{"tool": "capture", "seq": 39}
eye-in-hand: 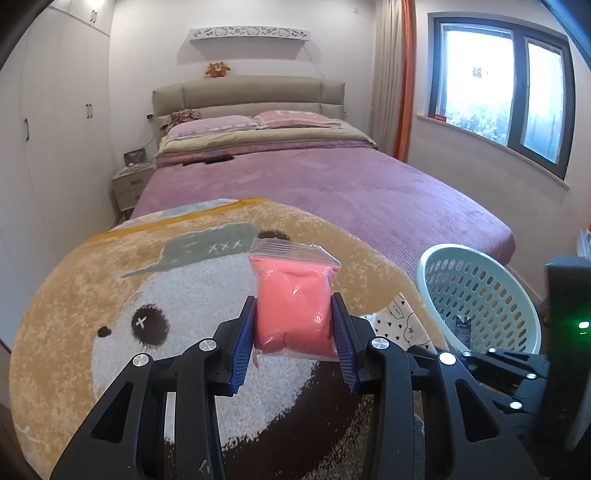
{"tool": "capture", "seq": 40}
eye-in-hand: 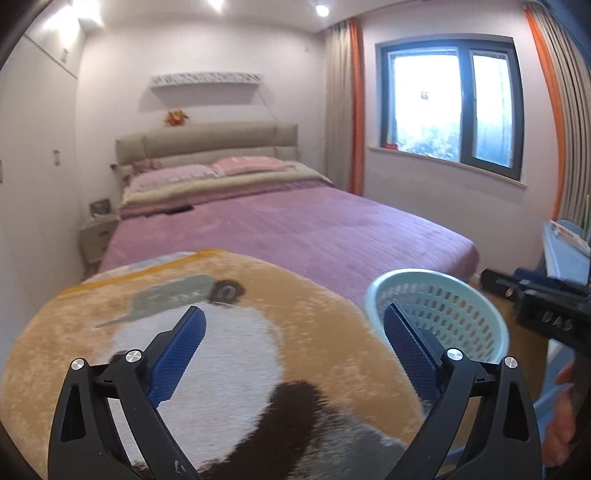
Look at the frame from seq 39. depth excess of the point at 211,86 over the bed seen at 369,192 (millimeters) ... 640
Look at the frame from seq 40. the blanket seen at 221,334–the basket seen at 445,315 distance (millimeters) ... 435
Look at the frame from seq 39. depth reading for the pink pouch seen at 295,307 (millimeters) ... 106
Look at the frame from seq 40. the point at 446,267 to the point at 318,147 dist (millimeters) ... 2365
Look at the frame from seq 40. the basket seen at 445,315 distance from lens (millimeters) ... 394
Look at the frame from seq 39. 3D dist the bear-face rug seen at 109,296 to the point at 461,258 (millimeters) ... 565
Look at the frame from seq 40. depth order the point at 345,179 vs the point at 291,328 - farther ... point at 345,179
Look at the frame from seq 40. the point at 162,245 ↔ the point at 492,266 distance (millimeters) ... 2244
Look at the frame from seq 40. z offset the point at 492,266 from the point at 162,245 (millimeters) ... 464
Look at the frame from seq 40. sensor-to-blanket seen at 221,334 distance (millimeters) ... 242
